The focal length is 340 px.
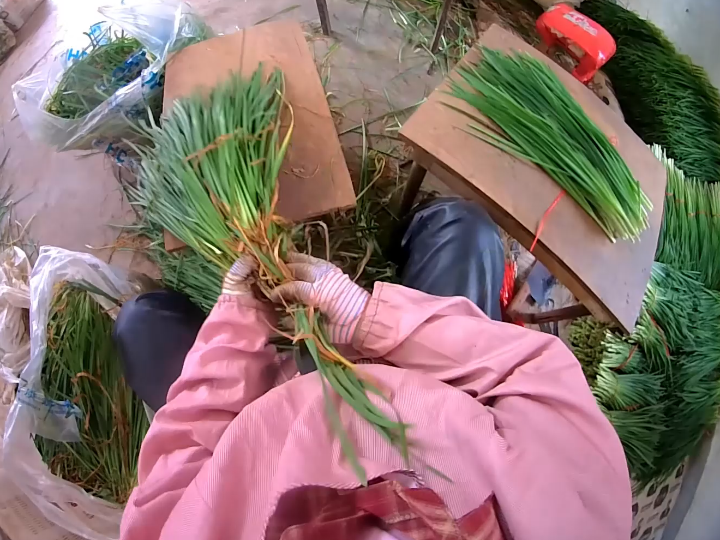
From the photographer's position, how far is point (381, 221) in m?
0.92

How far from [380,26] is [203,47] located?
0.83 m

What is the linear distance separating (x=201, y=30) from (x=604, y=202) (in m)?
1.02

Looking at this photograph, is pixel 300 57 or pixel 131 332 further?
pixel 300 57

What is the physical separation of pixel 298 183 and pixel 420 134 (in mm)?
229

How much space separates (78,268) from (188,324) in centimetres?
31.5

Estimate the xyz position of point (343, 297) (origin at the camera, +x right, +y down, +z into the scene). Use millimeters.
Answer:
(-19, 32, 392)

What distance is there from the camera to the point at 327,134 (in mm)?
588

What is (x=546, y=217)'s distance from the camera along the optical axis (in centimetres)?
51.6

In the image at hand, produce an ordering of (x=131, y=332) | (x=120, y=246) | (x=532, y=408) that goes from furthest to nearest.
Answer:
1. (x=120, y=246)
2. (x=131, y=332)
3. (x=532, y=408)

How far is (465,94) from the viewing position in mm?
554

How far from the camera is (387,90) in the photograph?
3.355ft

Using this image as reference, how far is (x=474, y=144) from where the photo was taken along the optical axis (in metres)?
0.54

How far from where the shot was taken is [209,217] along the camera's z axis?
0.44 m

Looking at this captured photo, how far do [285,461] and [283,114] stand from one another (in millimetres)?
567

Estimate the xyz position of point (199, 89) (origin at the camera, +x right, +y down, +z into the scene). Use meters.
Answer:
(-0.321, -0.379, 0.563)

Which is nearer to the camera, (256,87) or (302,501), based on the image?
(302,501)

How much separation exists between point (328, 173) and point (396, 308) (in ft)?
0.96

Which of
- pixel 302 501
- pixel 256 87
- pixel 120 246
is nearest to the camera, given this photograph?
pixel 302 501

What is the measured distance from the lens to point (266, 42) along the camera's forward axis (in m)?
0.65

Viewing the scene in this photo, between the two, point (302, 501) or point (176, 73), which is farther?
point (176, 73)

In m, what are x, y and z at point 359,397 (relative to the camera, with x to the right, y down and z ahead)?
(0.003, 0.119, 0.300)

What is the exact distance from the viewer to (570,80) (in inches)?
22.13
